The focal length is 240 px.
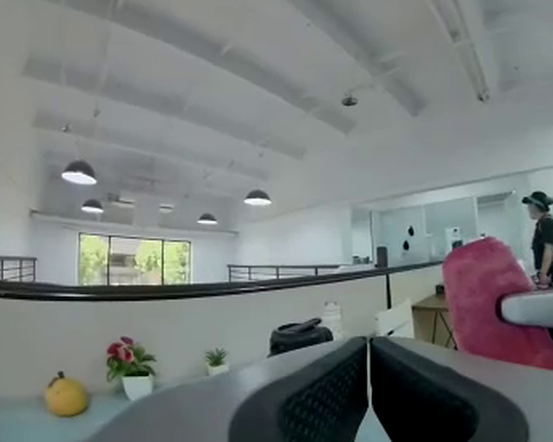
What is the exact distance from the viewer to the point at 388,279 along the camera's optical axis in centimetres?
131.2

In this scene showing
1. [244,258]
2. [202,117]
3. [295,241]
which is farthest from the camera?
[244,258]

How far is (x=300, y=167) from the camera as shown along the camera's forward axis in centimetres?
580.0

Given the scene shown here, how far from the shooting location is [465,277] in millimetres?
156

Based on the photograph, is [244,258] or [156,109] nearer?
[156,109]

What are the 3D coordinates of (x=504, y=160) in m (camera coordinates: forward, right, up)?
(2.341, 3.132, 0.896)

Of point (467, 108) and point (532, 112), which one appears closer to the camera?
point (532, 112)

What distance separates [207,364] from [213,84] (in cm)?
397.6

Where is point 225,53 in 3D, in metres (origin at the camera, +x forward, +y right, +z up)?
(3.056, -0.830, 2.246)

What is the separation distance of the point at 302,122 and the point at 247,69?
1574mm

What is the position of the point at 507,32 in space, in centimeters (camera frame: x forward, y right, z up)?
(143.3, 235.5, 221.7)

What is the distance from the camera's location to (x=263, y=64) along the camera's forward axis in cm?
324.9

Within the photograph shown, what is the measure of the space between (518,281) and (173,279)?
263.33 inches

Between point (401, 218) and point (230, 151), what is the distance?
4260 millimetres

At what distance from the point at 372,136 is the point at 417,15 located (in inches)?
100.95

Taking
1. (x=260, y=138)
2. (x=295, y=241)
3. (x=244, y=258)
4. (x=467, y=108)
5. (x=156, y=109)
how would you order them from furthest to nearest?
(x=244, y=258) → (x=295, y=241) → (x=260, y=138) → (x=156, y=109) → (x=467, y=108)

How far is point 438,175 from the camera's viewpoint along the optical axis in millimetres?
3199

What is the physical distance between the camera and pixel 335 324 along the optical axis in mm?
818

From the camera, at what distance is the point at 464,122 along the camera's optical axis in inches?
111.23

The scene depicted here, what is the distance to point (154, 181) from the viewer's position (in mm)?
6184

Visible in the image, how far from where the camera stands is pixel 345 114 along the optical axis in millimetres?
4158

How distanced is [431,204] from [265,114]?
157.22 inches

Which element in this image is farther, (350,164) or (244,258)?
(244,258)
